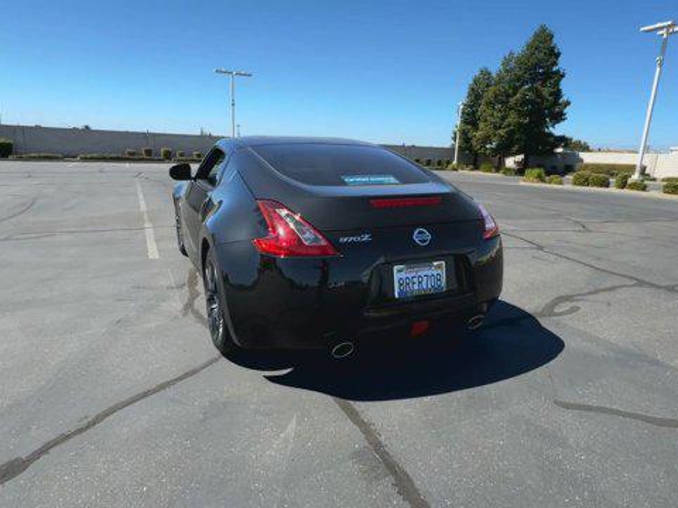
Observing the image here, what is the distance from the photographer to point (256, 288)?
8.08 ft

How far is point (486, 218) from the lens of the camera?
9.87 ft

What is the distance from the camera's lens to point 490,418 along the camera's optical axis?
2.53 metres

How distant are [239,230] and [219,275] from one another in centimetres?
30

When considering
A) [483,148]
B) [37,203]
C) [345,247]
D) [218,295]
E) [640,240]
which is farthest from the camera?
[483,148]

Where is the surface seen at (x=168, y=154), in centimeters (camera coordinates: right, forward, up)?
(-1624, 4298, 949)

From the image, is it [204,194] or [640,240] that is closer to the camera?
[204,194]

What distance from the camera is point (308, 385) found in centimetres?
281

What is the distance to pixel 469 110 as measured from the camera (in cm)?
5008

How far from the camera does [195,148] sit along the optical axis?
47425 millimetres

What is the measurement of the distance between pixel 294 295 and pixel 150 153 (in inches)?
1802

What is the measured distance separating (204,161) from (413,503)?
11.7 feet

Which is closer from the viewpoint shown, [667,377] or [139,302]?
[667,377]

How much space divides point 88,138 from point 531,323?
158 ft

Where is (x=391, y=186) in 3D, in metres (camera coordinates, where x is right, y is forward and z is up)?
(0.34, 2.93, 0.43)

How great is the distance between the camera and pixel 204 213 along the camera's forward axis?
342cm

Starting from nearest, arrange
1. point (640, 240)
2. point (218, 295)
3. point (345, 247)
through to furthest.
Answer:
point (345, 247) → point (218, 295) → point (640, 240)

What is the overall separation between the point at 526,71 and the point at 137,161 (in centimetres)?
3561

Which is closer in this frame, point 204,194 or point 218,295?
point 218,295

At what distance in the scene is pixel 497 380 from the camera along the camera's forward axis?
2919 millimetres

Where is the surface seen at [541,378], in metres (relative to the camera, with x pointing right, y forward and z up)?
(1.33, 2.96, -0.82)

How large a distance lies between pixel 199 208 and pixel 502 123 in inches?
1733

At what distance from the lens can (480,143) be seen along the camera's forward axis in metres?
45.4
